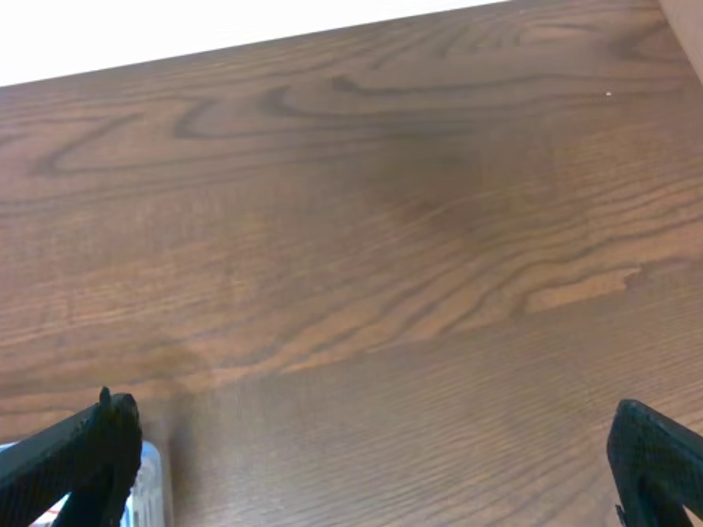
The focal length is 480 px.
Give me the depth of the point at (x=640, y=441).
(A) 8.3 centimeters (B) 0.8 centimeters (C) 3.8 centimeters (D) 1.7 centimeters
A
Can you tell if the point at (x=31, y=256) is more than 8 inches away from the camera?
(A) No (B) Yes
B
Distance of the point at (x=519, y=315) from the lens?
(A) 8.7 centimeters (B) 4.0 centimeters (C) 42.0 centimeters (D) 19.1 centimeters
C
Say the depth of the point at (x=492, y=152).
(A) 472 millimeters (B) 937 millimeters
A
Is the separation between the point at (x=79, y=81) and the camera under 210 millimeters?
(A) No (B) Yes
A
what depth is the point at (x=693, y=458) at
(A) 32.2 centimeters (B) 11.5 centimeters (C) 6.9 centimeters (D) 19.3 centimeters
C
